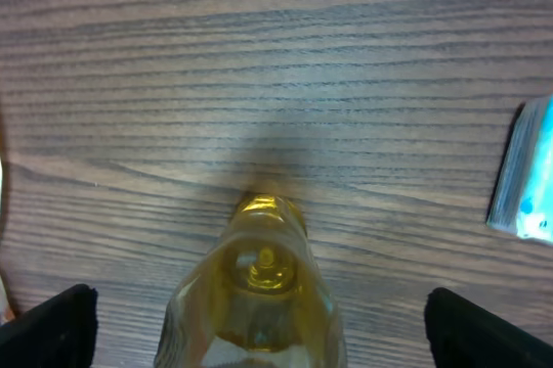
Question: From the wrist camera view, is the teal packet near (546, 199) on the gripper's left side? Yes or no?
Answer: no

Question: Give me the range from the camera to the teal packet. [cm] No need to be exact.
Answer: 17

